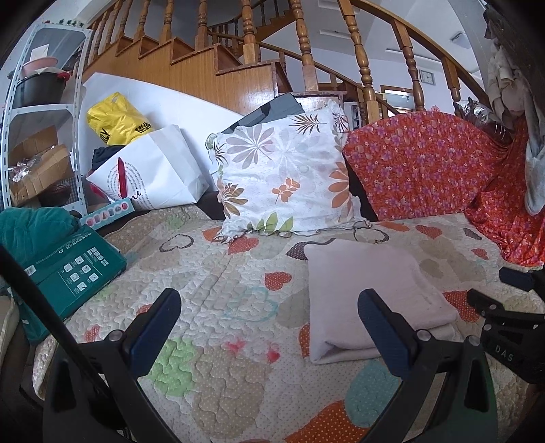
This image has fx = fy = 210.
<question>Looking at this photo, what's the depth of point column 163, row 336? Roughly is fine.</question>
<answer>8 centimeters</answer>
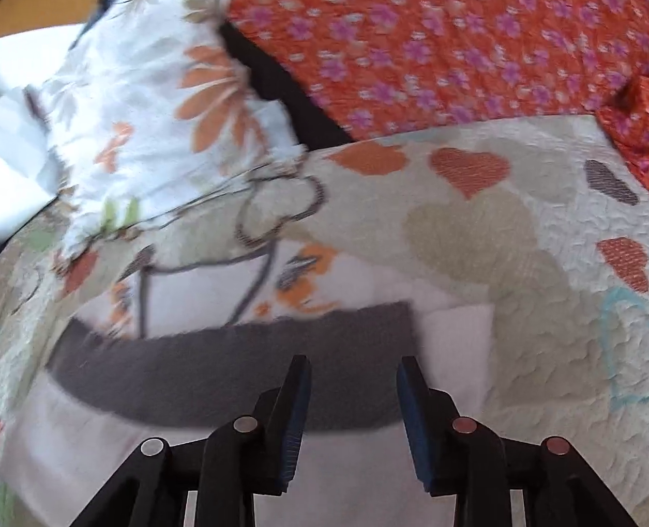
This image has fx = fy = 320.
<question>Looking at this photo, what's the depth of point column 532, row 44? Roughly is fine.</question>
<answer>29 centimeters</answer>
